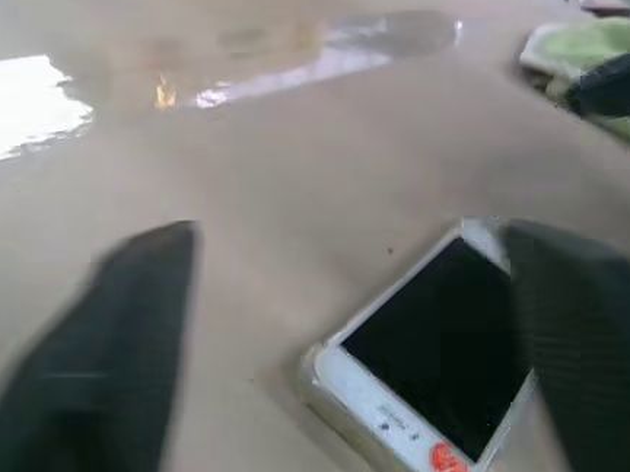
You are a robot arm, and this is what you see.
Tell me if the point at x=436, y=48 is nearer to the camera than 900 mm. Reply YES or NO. YES
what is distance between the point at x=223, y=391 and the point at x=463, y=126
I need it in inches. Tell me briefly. From the point at x=223, y=391 to the point at x=463, y=126 it is 8.4 in.
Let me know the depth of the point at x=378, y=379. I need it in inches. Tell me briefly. The estimated depth of the point at x=378, y=379 from the camera is 6.4 in.
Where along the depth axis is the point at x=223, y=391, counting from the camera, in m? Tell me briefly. The estimated depth of the point at x=223, y=391 from the camera is 0.151 m.
